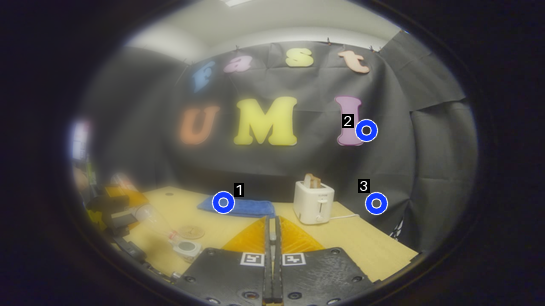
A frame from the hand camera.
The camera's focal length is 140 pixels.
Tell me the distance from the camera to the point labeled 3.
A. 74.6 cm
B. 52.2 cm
B. 52.2 cm
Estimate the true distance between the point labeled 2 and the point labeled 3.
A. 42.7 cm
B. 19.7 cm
A. 42.7 cm
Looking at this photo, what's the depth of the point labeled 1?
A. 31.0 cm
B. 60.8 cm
B. 60.8 cm
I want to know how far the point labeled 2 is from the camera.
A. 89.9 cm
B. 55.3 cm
B. 55.3 cm
